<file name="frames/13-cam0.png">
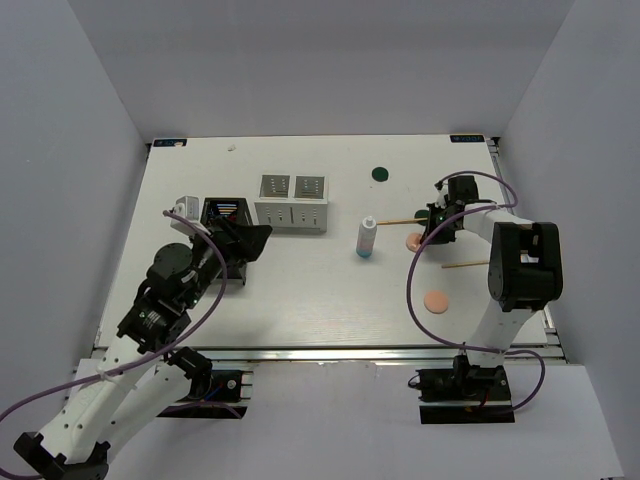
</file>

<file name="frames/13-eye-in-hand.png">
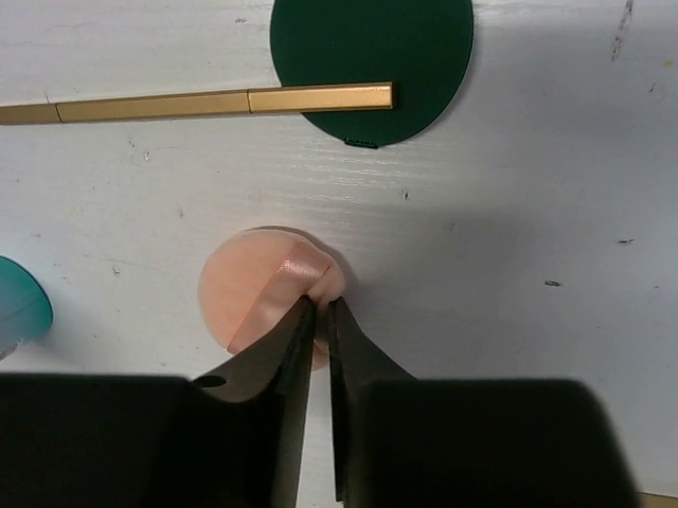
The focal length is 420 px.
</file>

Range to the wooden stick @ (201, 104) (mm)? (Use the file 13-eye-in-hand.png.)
Looks like 123 mm.
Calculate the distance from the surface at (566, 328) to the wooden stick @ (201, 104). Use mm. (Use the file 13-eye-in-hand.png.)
They're about 132 mm apart.
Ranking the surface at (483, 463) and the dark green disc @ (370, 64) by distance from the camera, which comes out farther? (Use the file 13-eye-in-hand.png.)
That's the dark green disc @ (370, 64).
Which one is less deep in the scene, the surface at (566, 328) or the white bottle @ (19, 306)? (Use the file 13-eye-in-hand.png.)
The surface at (566, 328) is nearer the lens.
